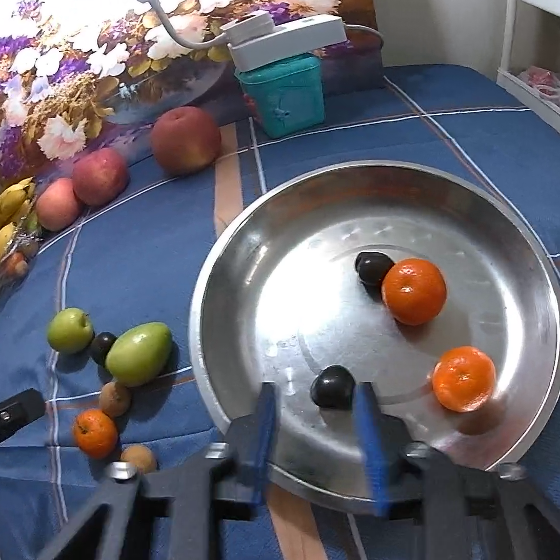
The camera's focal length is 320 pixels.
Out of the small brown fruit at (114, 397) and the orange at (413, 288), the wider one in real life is the orange.
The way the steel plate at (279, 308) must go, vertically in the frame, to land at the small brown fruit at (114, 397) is down.
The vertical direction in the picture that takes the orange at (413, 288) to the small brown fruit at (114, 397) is down.
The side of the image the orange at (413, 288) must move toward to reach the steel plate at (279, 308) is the left.
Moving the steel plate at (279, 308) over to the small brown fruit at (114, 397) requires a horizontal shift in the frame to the left.
